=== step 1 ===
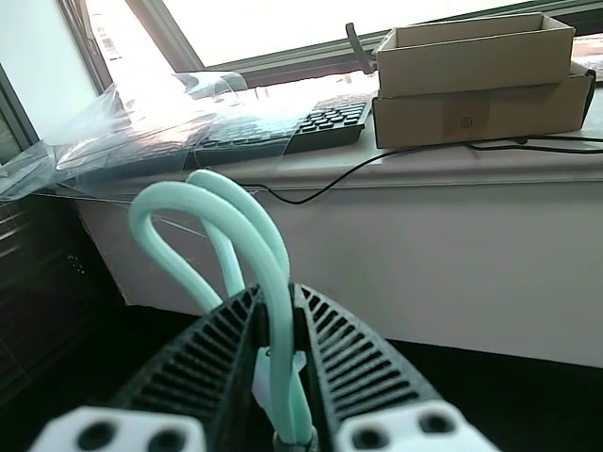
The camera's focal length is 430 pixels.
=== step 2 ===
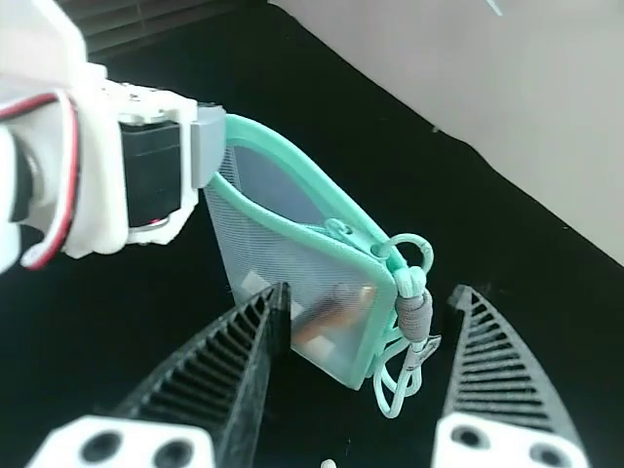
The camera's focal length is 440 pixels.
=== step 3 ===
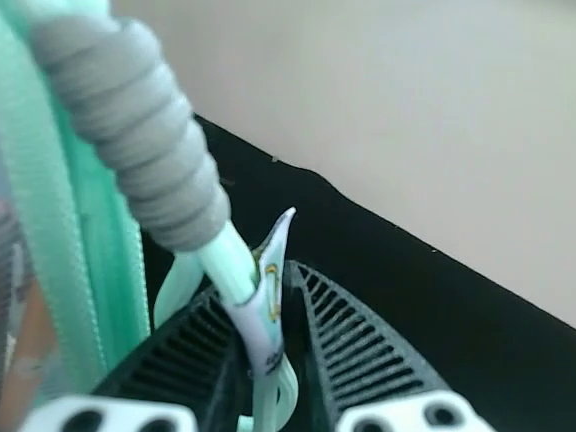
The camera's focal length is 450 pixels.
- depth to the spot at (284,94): 388 millimetres.
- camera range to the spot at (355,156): 371 millimetres.
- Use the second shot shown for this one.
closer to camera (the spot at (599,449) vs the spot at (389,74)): The spot at (599,449).
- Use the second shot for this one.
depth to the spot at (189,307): 394 millimetres.
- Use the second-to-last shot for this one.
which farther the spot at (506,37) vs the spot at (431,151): The spot at (431,151).
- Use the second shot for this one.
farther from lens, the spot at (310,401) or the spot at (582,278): The spot at (582,278).
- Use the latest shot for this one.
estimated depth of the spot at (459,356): 330 millimetres.
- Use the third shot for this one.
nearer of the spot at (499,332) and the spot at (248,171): The spot at (499,332).
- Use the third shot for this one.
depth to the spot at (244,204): 403 millimetres.
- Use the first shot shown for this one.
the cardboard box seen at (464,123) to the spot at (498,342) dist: 259 millimetres.
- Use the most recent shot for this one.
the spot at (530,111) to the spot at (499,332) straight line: 166 millimetres.
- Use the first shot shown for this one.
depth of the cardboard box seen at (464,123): 378 millimetres.
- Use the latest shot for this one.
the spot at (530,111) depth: 278 millimetres.
